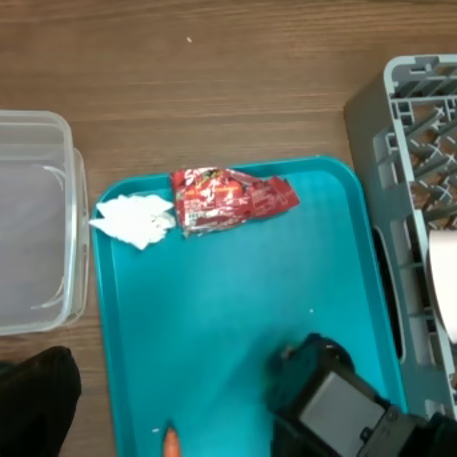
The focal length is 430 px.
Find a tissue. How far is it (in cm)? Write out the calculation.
Location: (135, 220)
Endpoints: (101, 202), (168, 230)
Span in pixels = √((168 - 101)² + (230 - 202)²) = 73 px
True span ≈ 7.3 cm
Depth = focal length · true span / span in pixels = 430 · 7.3 / 73 = 43.0 cm
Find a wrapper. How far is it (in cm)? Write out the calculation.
Location: (233, 197)
Endpoints: (175, 203), (292, 188)
Span in pixels = √((292 - 175)² + (203 - 188)²) = 118 px
True span ≈ 13.1 cm
Depth = focal length · true span / span in pixels = 430 · 13.1 / 118 = 47.7 cm
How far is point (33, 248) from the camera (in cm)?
44.8
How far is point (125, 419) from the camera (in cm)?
43.3
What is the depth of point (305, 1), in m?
0.570
